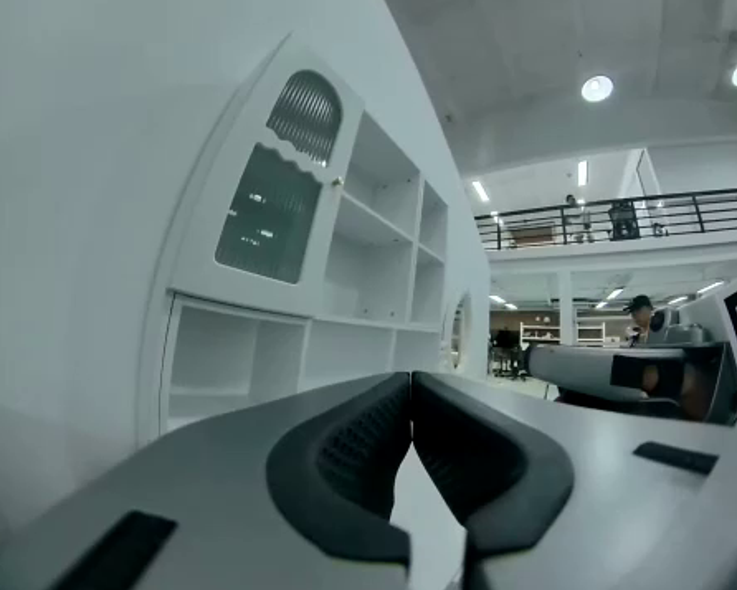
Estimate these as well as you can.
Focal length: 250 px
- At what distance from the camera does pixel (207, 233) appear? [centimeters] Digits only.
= 39
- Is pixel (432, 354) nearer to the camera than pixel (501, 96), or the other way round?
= pixel (432, 354)
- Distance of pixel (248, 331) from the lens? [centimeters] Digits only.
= 72
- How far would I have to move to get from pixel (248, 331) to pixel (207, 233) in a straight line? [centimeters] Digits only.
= 40
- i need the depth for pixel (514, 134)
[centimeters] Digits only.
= 412
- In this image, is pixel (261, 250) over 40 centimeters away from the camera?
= Yes.
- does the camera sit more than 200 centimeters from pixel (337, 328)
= No.
